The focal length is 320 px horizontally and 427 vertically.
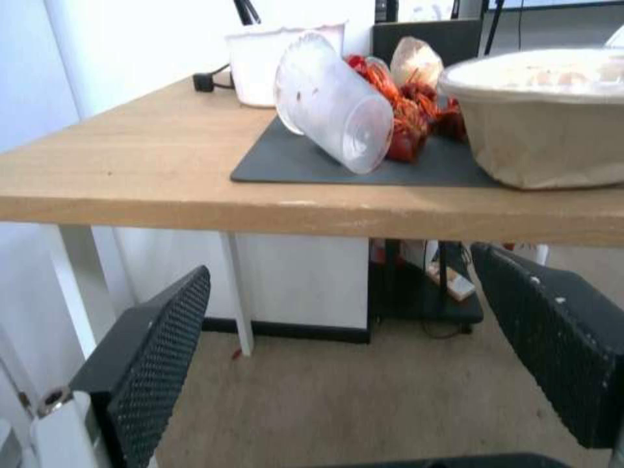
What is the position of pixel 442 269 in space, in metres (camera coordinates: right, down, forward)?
(0.480, 0.081, 1.181)

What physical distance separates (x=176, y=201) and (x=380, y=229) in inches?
6.92

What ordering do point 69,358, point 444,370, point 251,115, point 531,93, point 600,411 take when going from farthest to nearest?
point 444,370 > point 69,358 > point 251,115 > point 531,93 > point 600,411

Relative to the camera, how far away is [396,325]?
123.7 centimetres

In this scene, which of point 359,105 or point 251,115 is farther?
point 251,115

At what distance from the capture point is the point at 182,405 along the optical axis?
1.02 meters

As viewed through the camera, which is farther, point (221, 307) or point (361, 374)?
point (221, 307)

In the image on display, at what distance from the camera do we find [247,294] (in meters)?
1.16

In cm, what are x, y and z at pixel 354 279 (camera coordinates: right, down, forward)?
(13.9, 10.2, 108.8)

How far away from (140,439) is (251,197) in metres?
0.20

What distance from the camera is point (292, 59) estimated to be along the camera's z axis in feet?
1.09

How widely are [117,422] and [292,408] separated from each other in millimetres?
1001

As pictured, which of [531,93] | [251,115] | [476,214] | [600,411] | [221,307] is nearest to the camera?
[600,411]

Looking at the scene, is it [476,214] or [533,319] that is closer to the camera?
[533,319]

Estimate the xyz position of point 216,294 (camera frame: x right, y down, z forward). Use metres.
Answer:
(-0.368, 0.154, 1.188)

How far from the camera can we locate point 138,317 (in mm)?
89

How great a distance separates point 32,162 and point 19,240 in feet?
1.89

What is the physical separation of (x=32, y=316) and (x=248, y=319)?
24.12 inches

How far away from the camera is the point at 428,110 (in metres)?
0.39

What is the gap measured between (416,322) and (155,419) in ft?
4.13

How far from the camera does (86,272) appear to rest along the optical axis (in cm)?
44.9

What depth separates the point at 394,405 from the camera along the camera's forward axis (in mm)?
994

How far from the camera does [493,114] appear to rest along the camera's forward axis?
22.7 cm
